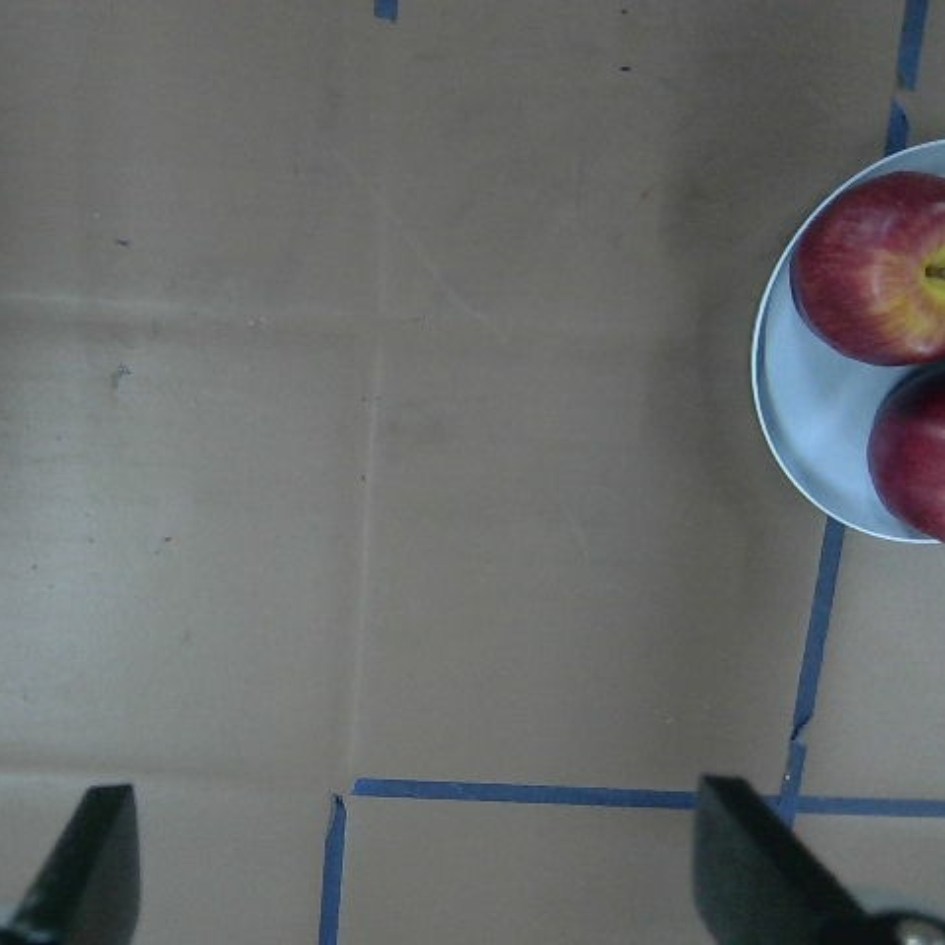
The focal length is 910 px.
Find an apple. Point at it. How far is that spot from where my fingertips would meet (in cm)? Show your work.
Where the fingertips would meet: pixel (410, 804), depth ~ 16.0 cm
Apple: pixel (879, 270), depth ~ 35.6 cm
Forward = object depth - fingertip depth = 35.6 - 16.0 = 19.6 cm
Right of the fingertips ~ 19.8 cm
Down from the fingertips ~ -13.8 cm
Distance = sqrt(forward**2 + right**2 + down**2) = sqrt(19.6**2 + 19.8**2 + (-13.8)**2) = 31.1 cm
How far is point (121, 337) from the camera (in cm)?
42.5
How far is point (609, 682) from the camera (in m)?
0.464
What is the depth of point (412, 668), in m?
0.460
